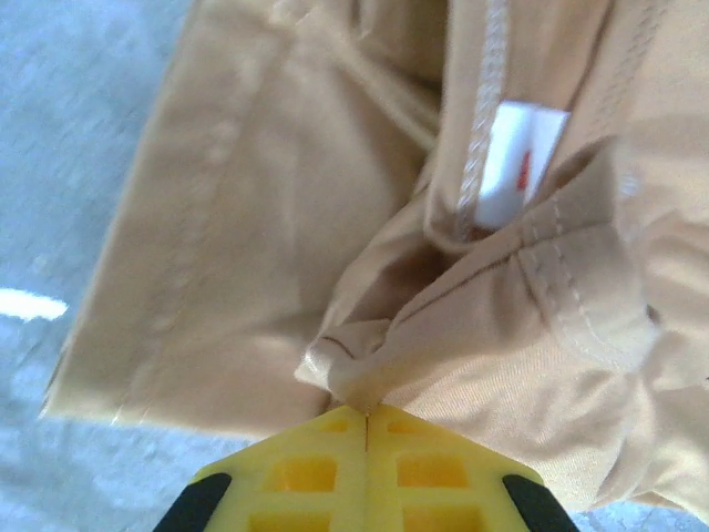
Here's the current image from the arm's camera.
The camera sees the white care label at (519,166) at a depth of 9.6 cm.
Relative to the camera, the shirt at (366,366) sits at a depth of 8.5 cm.
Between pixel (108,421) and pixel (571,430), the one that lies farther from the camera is pixel (571,430).
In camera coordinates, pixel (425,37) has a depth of 9.8 cm.
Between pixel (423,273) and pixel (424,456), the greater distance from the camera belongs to pixel (423,273).
